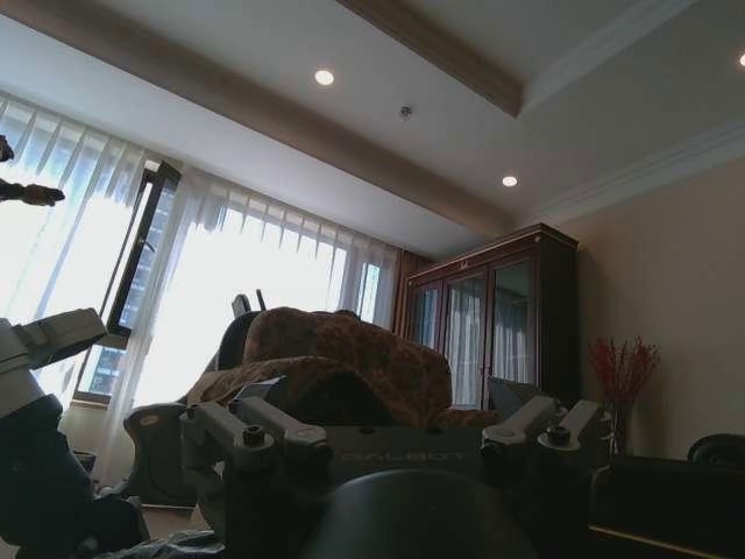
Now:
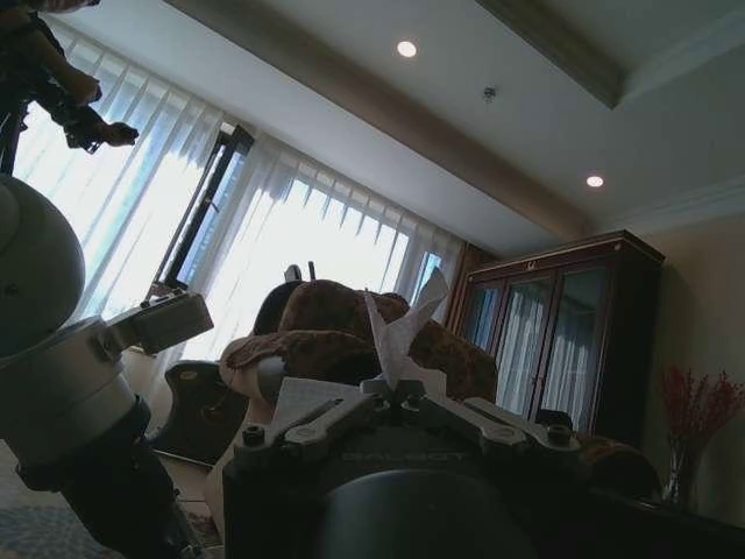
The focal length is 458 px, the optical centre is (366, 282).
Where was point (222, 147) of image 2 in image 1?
[149, 184]
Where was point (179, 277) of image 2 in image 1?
[121, 322]
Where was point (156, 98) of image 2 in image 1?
[72, 142]
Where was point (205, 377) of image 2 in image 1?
[167, 419]
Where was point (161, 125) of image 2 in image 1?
[80, 168]
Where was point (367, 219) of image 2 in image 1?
[303, 239]
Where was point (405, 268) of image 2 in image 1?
[347, 281]
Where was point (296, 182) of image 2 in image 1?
[229, 211]
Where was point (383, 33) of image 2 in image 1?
[297, 63]
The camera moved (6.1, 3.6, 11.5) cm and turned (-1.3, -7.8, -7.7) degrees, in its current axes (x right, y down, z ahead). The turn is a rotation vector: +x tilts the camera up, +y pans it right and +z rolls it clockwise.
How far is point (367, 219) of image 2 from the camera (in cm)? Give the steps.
Match in image 1: (303, 239)
Lens distortion: small
Without the rotation = (303, 239) rotated by (1.3, 7.8, 7.7) degrees = (372, 225)
Disparity in y = 225 − 219 = 6 px, too small to triangulate
Depth ≈ 411.1 cm
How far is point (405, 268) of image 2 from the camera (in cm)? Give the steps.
Match in image 1: (347, 281)
Lens distortion: small
Without the rotation = (347, 281) rotated by (1.3, 7.8, 7.7) degrees = (410, 272)
Disparity in x = 410 − 405 = 5 px, too small to triangulate
Depth ≈ 423.1 cm
